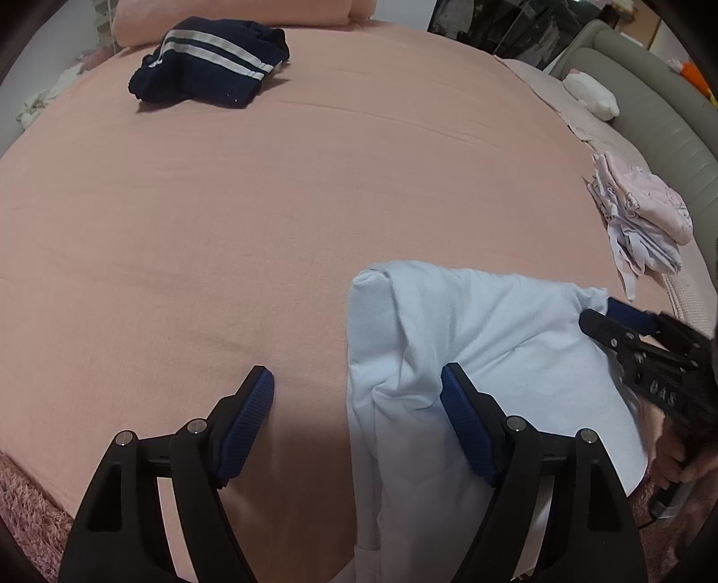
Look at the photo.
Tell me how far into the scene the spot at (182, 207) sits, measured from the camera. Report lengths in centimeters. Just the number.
15.2
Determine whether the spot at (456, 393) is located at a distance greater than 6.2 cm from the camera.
yes
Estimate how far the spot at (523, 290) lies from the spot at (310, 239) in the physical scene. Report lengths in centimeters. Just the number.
13.1
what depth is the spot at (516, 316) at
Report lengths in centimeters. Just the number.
13.8
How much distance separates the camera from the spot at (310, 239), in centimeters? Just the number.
15.5
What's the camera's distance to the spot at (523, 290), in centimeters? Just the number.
14.6
